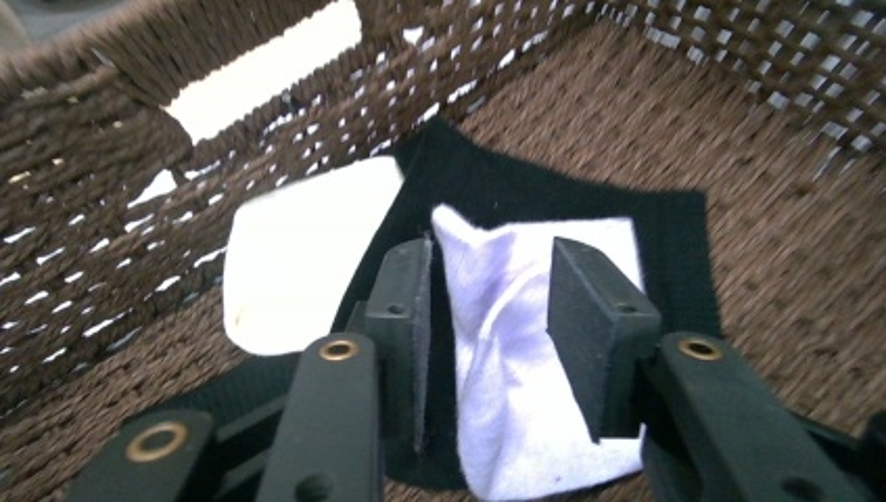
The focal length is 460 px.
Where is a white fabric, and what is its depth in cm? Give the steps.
Pixel: (306, 226)
Edge pixels: (244, 347), (332, 171)
Size in pixels = √((332 - 244)² + (347 - 171)²) = 197 px
Real size ≈ 8.2 cm
Distance from the camera = focal length × real size / size in pixels = 460 × 8.2 / 197 = 19.1 cm
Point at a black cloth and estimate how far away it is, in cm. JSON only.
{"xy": [496, 187], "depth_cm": 17.1}
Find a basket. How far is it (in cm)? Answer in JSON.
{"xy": [111, 337], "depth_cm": 19.7}
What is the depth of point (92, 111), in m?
0.136
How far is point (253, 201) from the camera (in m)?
0.189
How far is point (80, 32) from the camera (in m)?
0.125
